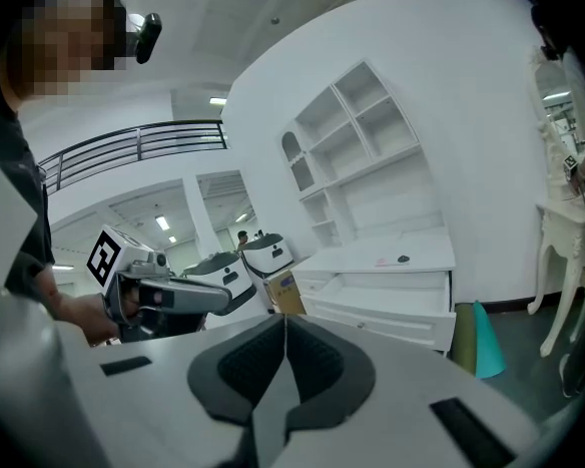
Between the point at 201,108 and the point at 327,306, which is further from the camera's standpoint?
the point at 201,108

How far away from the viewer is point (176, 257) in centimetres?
441.8

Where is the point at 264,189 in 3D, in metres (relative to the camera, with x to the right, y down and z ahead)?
(-0.404, -0.656, 2.169)

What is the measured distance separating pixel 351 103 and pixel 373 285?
3.961 feet

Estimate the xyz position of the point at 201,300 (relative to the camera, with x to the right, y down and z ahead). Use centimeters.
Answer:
(-10.0, 7.3, 14.2)

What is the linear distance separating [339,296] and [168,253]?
5729mm

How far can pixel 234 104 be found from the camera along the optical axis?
6.767ft

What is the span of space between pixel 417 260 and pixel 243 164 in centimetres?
264.6

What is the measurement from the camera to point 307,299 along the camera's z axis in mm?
1118

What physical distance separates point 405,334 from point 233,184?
3.784 m

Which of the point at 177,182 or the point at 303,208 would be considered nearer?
the point at 303,208

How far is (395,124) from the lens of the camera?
805mm

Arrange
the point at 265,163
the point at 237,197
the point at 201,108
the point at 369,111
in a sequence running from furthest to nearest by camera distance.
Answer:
1. the point at 237,197
2. the point at 201,108
3. the point at 265,163
4. the point at 369,111

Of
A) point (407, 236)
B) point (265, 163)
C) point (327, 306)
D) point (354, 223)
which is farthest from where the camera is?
point (265, 163)

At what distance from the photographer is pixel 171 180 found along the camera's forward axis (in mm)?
1849

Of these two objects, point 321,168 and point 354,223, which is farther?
point 354,223

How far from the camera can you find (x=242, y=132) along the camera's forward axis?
7.023 ft

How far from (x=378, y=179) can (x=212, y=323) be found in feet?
5.844

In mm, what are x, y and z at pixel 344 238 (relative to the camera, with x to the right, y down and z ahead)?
(414, 31, 1181)

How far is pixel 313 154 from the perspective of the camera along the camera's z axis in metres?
1.143

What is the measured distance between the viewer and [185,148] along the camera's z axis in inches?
87.50

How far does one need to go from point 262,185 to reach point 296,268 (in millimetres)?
1498

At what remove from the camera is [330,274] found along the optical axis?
0.875 meters
